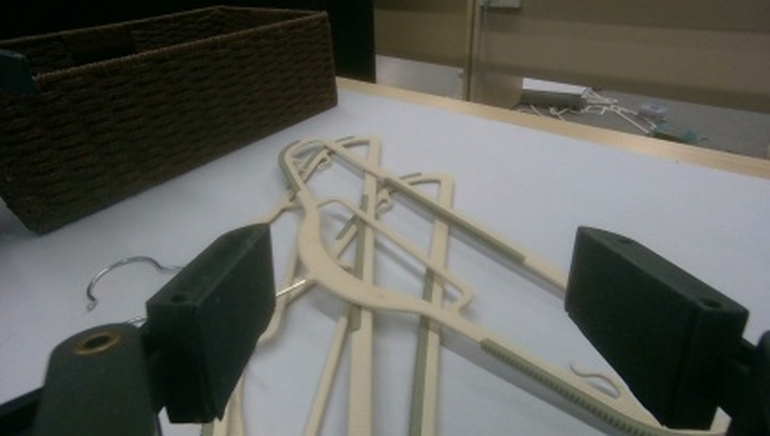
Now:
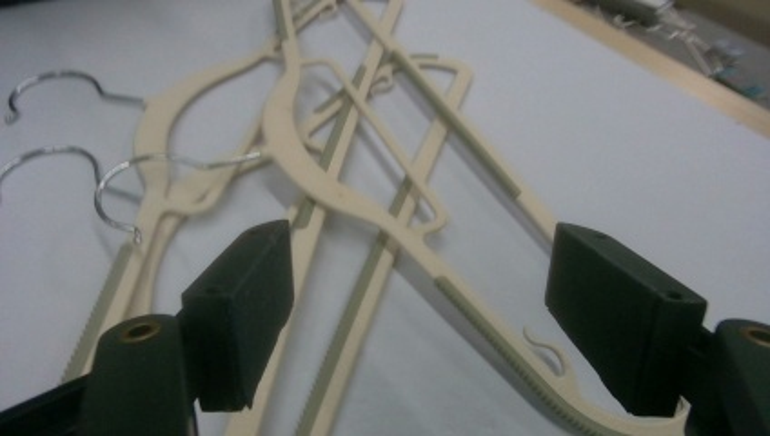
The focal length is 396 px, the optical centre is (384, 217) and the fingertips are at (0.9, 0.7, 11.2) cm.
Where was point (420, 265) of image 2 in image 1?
[463, 334]
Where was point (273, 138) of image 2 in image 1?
[312, 265]
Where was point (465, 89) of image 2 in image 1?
[452, 192]
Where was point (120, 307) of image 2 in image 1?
out of view
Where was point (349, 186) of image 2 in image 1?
[384, 288]
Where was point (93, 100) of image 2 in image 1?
[153, 276]
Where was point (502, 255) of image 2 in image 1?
[528, 310]
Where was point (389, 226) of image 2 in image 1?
[427, 310]
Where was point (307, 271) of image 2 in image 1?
[371, 368]
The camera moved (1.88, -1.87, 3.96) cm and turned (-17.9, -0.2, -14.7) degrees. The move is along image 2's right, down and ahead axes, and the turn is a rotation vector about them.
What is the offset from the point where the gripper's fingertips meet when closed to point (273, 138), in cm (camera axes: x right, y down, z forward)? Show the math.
In image 1: (312, 265)
Lens distortion: small
Corrected for the turn = (312, 265) rotated by (17.9, 0.2, 14.7) degrees = (318, 121)
Disparity in x = 318 − 273 = 45 px
Pixels from centre = 318 − 384 = -66 px
Depth = (focal length × move right − pixels from centre × move ahead) ÷ disparity = (396 × 1.88 − (-66) × 3.96) ÷ 45 = (744.48 − (-261.36)) ÷ 45 = 1005.84 ÷ 45 = 22.4 cm
Right of the camera = (x − centre x) × depth ÷ focal length = (273 − 384) × 22.4 ÷ 396 = -6.3 cm
Down from the camera = (y − centre y) × depth ÷ focal length = (138 − 217) × 22.4 ÷ 396 = -4.5 cm
From the fingertips = (right, down, depth) − fingertips = (-6.3, -4.5, 22.4) − (0.9, 0.7, 11.2) = (-7.2, -5.2, 11.2) cm
Would the fingertips close on that exact spot? no
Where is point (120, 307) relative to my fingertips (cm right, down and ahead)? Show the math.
In image 1: out of view, so can't triangulate
Estimated depth ≈ 17.0 cm
Right of the camera = (x − centre x) × depth ÷ focal length = (120 − 384) × 17.0 ÷ 396 = -11.3 cm
Down from the camera = (y − centre y) × depth ÷ focal length = (307 − 217) × 17.0 ÷ 396 = 3.9 cm
From the fingertips = (right, down, depth) − fingertips = (-11.3, 3.9, 17.0) − (0.9, 0.7, 11.2) = (-12.2, 3.2, 5.8) cm
Would the fingertips close on that exact spot? no
